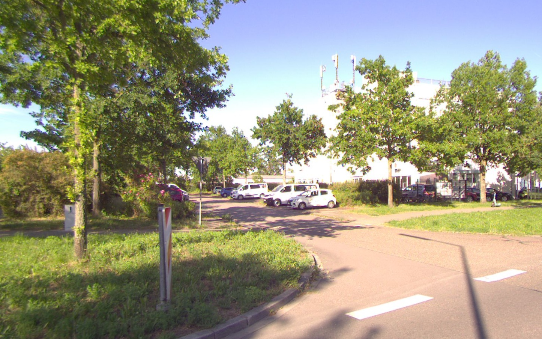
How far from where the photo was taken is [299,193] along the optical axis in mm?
28171

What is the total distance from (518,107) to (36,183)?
101ft

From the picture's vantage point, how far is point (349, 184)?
34.8 m

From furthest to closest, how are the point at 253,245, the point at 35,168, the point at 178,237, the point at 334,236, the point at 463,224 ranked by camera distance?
1. the point at 35,168
2. the point at 463,224
3. the point at 334,236
4. the point at 178,237
5. the point at 253,245

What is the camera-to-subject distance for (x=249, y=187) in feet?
156

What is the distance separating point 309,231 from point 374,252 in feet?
15.4

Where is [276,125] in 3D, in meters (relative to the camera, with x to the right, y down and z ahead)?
(0.51, -3.73, 32.52)

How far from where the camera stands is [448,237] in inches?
447

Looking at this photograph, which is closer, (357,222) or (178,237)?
(178,237)

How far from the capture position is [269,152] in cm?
3736

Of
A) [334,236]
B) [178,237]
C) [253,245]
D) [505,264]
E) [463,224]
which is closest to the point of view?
[505,264]

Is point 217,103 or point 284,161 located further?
point 284,161

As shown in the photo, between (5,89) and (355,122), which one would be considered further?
(355,122)

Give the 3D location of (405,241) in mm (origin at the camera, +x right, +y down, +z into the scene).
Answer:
(3759, 1942, 10253)

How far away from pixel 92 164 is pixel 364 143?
14.8 meters

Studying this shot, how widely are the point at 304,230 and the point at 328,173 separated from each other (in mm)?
51379

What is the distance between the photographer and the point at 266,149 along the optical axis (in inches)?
1467

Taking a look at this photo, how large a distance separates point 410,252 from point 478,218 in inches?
406

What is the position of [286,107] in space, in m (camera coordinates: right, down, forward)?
(1.43, -5.59, 35.16)

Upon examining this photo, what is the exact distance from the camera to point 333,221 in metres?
17.3

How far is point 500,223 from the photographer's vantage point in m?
14.2

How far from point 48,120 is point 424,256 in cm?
1969

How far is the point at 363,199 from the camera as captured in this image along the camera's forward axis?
2819cm
